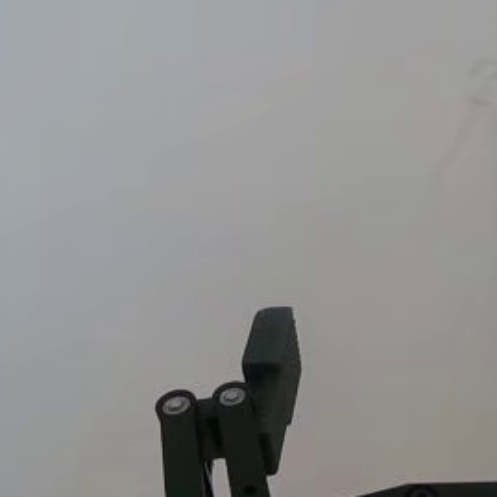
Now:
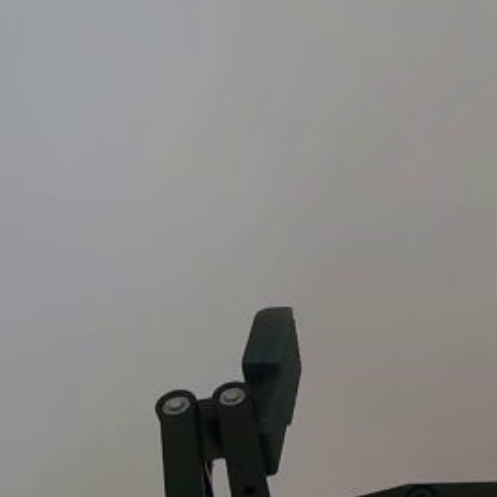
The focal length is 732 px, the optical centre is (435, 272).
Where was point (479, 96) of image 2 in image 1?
[290, 74]
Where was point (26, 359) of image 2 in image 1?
out of view
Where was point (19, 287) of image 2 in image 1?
out of view
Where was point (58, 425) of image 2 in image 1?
out of view
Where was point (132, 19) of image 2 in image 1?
out of view
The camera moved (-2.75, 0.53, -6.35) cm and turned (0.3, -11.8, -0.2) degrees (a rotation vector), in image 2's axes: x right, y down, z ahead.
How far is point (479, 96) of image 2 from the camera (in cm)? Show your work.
Match in image 1: (290, 74)
Lens distortion: small
With the camera's turn undone = (290, 74) rotated by (-0.3, 11.8, 0.2) degrees = (443, 82)
Disparity in x = 443 − 479 = -36 px
Pixels from centre = 443 − 435 = 8 px
Depth = (focal length × move right − pixels from centre × move ahead) ÷ disparity = (732 × (-2.75) − 8 × (-6.35)) ÷ (-36) = (-2013 − (-50.8)) ÷ (-36) = -1962.2 ÷ (-36) = 54.5 cm
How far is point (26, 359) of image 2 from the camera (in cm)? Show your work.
Match in image 1: out of view, so can't triangulate
Depth ≈ 40.8 cm
